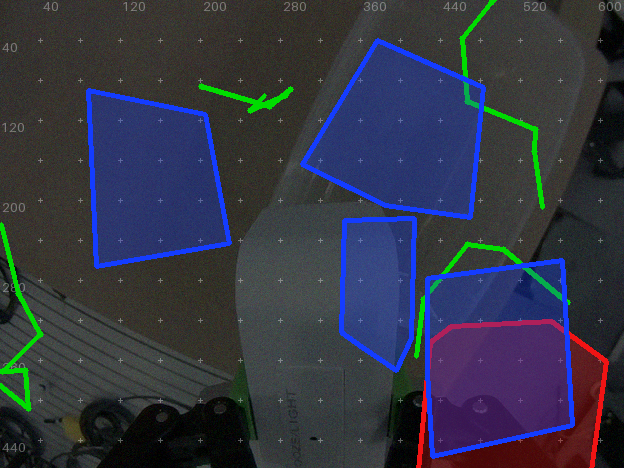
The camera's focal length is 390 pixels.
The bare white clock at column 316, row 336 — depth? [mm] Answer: 104 mm
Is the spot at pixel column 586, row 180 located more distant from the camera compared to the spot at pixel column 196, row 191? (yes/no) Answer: Yes
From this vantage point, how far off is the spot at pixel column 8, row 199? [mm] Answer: 415 mm
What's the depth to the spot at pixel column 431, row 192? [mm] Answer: 419 mm
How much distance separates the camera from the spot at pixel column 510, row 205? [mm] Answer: 347 mm
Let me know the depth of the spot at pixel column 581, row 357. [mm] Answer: 1514 mm
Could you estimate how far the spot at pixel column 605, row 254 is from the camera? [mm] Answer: 959 mm
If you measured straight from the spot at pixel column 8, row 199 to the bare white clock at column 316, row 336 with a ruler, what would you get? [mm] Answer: 523 mm
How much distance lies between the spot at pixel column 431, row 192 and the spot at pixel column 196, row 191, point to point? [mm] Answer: 259 mm
